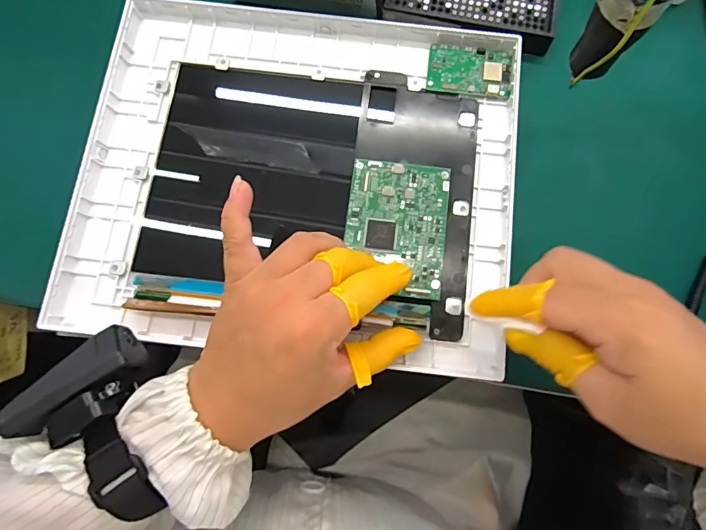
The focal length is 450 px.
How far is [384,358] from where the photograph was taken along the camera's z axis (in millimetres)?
270

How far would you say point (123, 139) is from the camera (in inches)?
13.97

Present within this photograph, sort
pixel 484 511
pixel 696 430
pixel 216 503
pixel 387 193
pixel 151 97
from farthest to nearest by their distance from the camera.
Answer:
pixel 484 511 → pixel 151 97 → pixel 387 193 → pixel 216 503 → pixel 696 430

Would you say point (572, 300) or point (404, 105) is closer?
point (572, 300)

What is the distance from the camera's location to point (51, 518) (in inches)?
9.54

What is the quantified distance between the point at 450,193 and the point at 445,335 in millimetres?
99

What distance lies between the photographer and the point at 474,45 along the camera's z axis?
329 millimetres

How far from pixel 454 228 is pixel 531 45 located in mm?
169

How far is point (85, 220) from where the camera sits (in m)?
0.33

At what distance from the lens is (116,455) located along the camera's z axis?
0.817 feet

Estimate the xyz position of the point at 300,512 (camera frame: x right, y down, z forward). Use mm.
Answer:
(-33, 167, 323)

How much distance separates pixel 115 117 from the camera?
345 mm

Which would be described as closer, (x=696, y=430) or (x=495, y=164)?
(x=696, y=430)

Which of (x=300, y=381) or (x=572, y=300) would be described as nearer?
(x=572, y=300)

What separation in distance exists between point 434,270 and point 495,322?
2.65 inches

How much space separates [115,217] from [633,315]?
0.33 m

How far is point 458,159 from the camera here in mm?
318

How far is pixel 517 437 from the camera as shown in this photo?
0.50 m

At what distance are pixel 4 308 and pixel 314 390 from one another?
12.92 inches

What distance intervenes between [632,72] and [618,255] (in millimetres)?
155

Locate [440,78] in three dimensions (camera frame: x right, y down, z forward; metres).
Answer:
(0.069, -0.144, 0.329)

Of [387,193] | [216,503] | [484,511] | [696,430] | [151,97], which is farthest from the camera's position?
[484,511]

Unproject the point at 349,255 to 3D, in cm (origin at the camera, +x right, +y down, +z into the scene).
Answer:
(-0.1, -0.6, 25.1)
